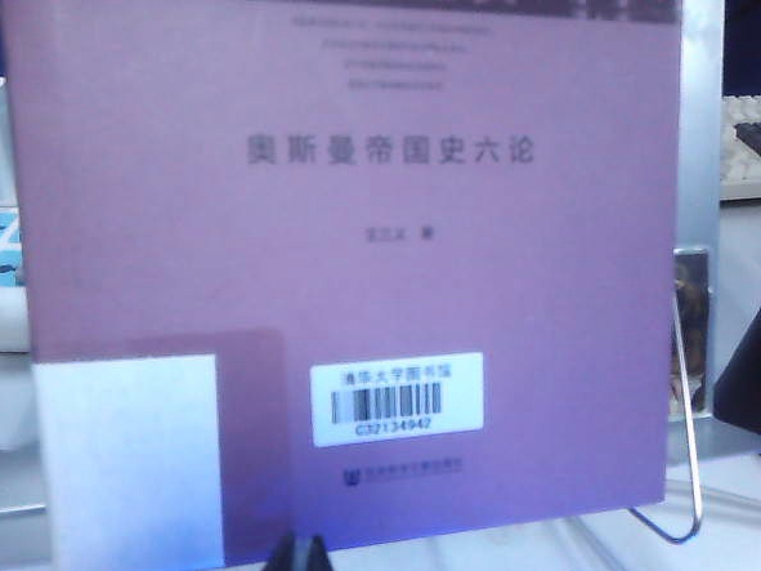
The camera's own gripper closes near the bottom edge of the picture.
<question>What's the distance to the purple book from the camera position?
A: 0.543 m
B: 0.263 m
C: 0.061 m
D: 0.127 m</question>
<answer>D</answer>
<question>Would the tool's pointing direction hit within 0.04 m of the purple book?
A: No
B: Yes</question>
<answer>B</answer>
